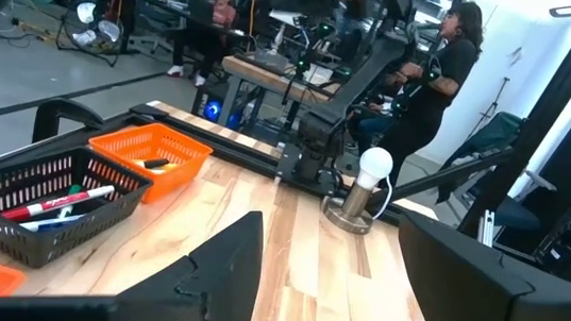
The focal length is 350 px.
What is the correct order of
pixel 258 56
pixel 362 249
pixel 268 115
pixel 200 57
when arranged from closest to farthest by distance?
pixel 362 249 → pixel 258 56 → pixel 268 115 → pixel 200 57

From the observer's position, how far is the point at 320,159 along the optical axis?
0.69 meters

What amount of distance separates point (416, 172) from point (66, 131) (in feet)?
12.65

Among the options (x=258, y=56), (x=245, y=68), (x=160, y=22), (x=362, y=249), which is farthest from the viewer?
(x=160, y=22)

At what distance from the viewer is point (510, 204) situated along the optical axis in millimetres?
2486

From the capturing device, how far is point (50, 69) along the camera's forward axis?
320.3 cm

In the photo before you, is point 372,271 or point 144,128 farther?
point 144,128

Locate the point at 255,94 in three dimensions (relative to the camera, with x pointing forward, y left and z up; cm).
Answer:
(303.1, 25.4, 57.6)

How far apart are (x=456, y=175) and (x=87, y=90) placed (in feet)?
10.54

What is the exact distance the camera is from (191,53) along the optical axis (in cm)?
424.0

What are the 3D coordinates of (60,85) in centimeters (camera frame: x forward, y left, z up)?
(296.6, 187.8, 62.4)

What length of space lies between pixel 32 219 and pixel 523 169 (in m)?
0.77

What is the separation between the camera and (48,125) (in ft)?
1.90

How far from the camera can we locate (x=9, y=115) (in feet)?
7.38

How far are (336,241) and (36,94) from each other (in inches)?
115.18

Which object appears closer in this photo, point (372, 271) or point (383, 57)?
point (372, 271)

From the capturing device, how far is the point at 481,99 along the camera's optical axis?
3992mm

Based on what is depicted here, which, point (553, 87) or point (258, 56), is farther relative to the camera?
point (258, 56)

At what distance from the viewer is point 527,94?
3685 mm

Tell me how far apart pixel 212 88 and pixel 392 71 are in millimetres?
2045

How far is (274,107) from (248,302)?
3351mm

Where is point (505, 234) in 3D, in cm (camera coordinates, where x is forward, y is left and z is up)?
(239.5, -160.2, -53.7)

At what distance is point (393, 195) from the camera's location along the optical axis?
0.69 meters
